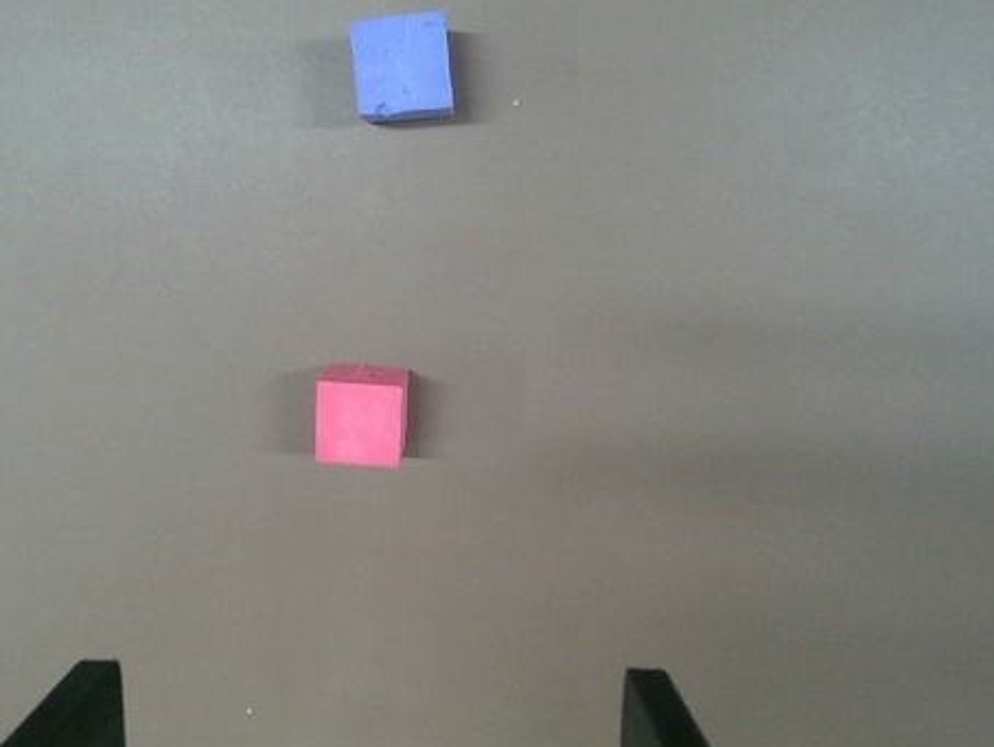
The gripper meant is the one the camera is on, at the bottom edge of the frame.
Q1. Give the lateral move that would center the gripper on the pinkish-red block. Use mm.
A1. left: 38

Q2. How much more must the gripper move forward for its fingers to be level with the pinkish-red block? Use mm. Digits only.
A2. 433

